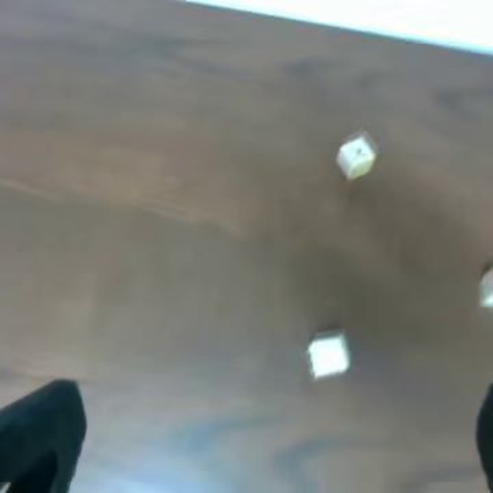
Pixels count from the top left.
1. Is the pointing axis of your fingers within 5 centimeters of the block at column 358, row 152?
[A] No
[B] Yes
[A] No
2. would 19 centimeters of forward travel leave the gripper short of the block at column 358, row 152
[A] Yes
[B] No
[A] Yes
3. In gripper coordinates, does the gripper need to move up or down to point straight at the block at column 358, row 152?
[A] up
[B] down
[B] down
